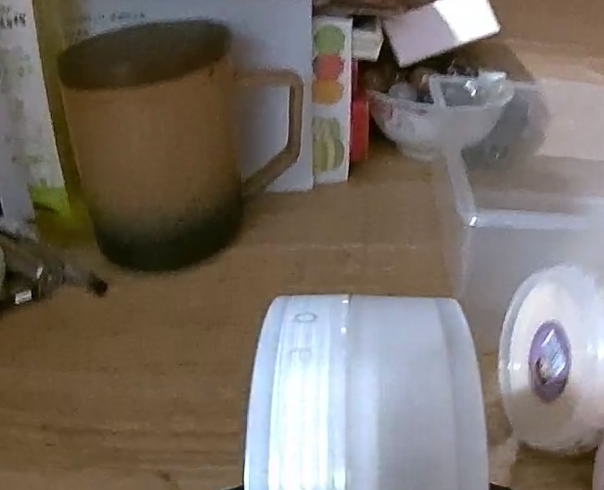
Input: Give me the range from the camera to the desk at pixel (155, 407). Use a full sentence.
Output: The estimated depth of the desk at pixel (155, 407) from the camera is 9 in.
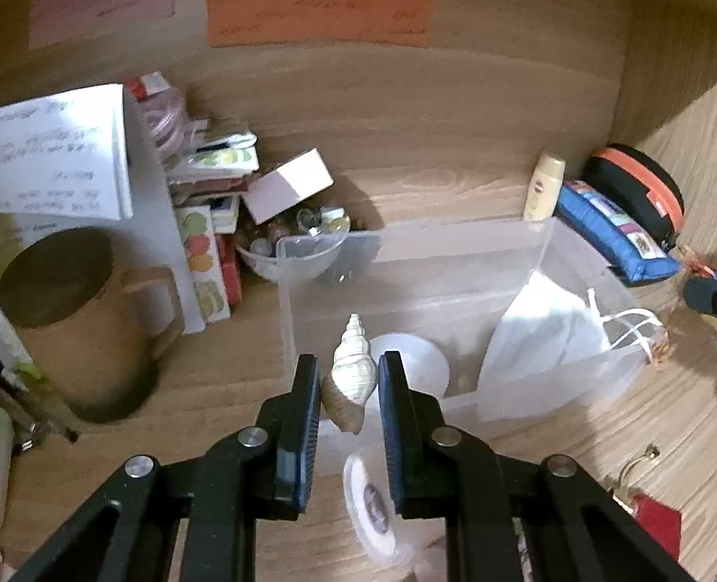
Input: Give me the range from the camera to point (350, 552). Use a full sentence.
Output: The estimated depth of point (350, 552) from the camera is 7 in.
